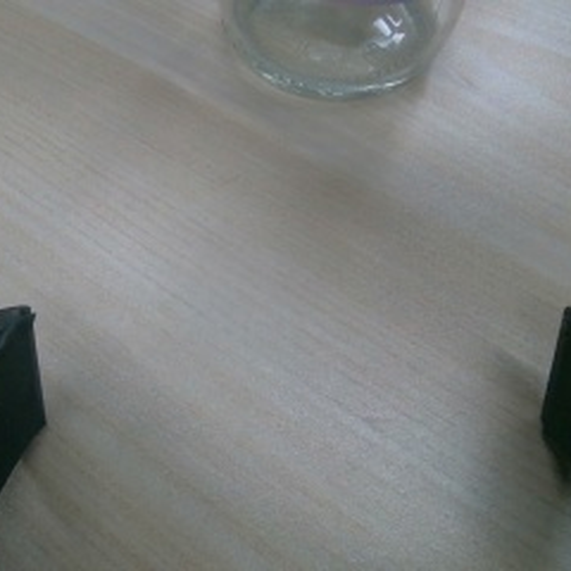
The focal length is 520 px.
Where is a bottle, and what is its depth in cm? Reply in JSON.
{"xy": [331, 48], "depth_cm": 14.2}
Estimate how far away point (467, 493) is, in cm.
9.3
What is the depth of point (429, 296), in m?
0.11
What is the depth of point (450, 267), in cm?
11.3
